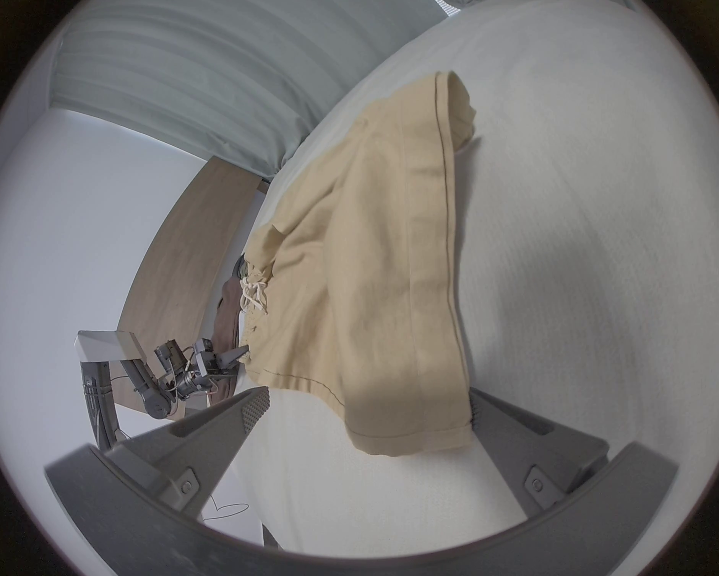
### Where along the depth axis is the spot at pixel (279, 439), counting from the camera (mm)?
approximately 183 millimeters

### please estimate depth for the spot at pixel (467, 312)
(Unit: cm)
approximately 9.4 centimeters

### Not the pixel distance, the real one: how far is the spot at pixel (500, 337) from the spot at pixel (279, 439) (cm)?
approximately 24.1 centimeters

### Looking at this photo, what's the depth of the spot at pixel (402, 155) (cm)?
approximately 9.0 centimeters

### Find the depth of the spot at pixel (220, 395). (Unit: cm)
approximately 39.5 centimeters

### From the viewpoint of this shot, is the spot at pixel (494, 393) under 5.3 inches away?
yes

